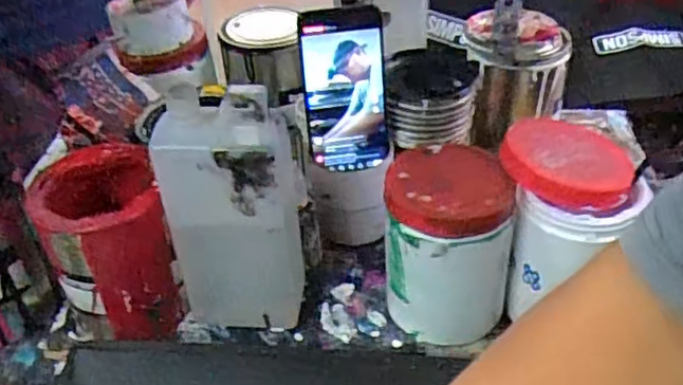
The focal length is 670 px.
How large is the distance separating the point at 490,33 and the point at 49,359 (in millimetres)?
546

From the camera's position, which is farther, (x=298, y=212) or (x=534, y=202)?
(x=298, y=212)

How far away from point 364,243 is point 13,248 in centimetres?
32.3

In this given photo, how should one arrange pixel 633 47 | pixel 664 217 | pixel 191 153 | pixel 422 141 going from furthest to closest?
pixel 633 47
pixel 422 141
pixel 191 153
pixel 664 217

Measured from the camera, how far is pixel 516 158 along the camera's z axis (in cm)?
51.9

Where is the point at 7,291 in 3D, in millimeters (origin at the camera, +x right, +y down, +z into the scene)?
(-294, 87, 586)

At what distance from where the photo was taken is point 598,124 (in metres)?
0.858

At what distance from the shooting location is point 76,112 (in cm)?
61.2

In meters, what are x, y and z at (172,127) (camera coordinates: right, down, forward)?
(-0.121, -0.047, 0.479)

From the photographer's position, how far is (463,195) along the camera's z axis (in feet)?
1.615

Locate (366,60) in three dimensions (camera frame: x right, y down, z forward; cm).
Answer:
(2.3, -12.1, 61.3)

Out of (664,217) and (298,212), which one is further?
(298,212)

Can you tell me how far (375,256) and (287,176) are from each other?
14.3 centimetres

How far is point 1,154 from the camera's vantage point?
57.3 centimetres

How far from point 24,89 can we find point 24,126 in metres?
0.032

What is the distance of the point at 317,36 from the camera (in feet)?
1.938

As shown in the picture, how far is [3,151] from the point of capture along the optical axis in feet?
1.885

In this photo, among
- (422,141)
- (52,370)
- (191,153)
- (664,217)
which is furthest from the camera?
(422,141)

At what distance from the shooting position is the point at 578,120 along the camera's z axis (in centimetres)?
87.1

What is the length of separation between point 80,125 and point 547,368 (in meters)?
0.477

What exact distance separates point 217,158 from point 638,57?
5.564ft

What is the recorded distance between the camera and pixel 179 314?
59.9cm

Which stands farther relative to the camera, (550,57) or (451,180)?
(550,57)
